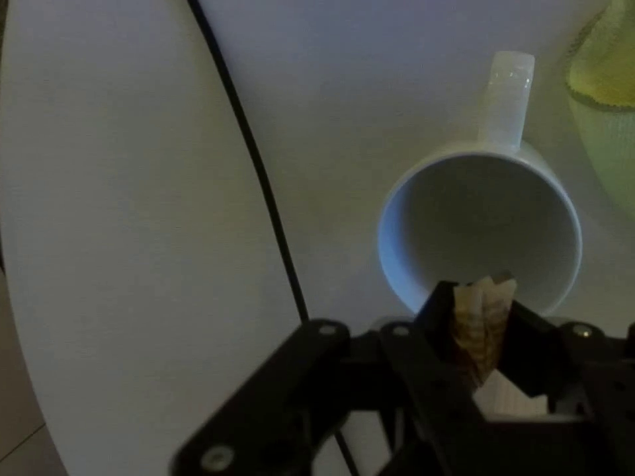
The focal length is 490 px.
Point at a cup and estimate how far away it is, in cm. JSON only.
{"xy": [458, 215], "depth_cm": 27.2}
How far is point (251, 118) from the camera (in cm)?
32.2
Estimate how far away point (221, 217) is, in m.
0.360
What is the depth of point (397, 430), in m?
0.111
